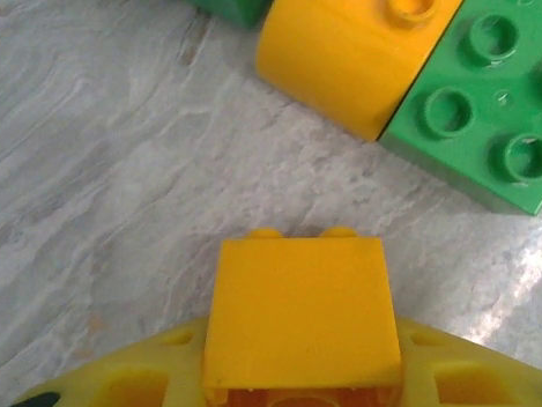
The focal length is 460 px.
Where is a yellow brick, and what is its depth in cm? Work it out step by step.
Position in the image: (302, 355)
Edges: (207, 338), (396, 338)
Span in the image = 396 − 207 = 189 px
Physical span ≈ 3.1 cm
Depth = focal length × physical span / span in the image = 460 × 3.1 / 189 = 7.5 cm
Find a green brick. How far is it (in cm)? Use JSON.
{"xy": [535, 49], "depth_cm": 8.4}
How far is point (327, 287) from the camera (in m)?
0.08
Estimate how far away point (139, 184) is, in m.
0.11
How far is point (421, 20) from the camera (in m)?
0.08
